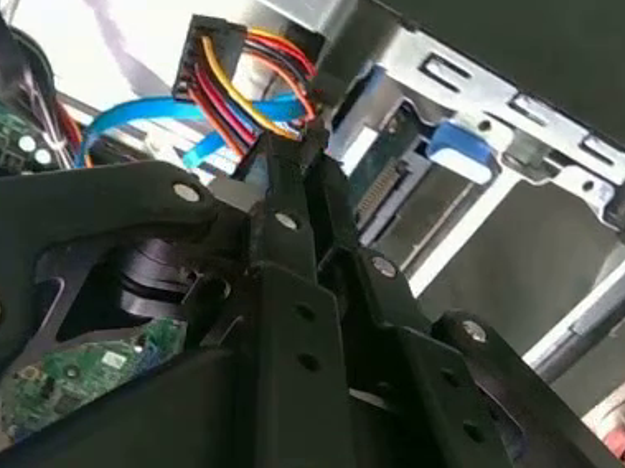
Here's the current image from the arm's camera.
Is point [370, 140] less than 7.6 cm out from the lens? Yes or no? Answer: No
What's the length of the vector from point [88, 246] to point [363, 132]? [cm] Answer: ~10.7 cm
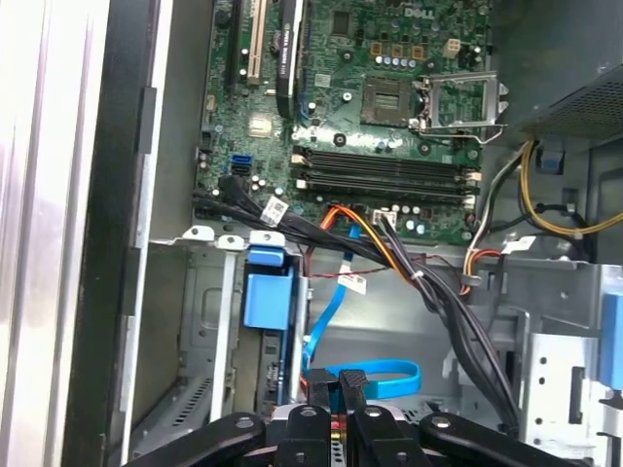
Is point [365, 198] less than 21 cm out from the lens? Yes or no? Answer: No
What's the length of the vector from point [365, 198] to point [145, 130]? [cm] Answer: ~19.6 cm
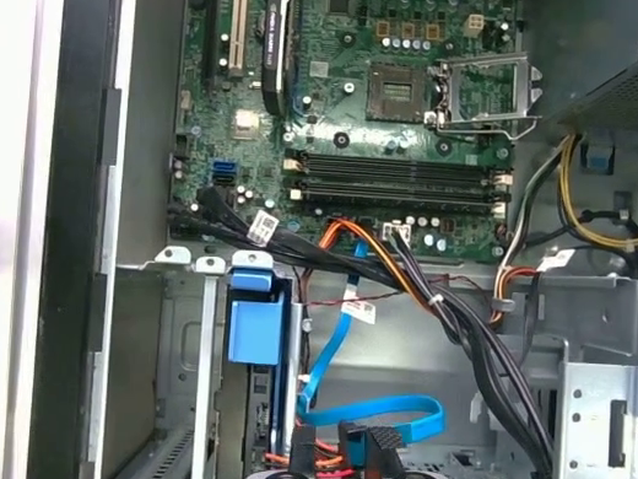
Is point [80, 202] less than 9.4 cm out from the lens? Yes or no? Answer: No
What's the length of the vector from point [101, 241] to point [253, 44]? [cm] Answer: ~21.9 cm
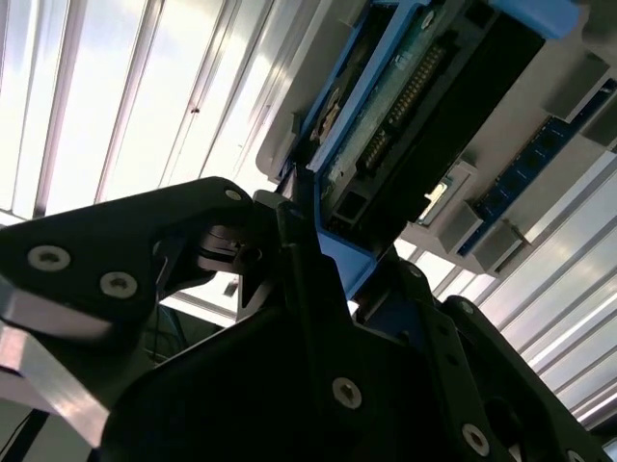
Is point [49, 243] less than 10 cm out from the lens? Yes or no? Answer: Yes
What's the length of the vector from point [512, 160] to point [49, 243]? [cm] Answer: ~27.1 cm
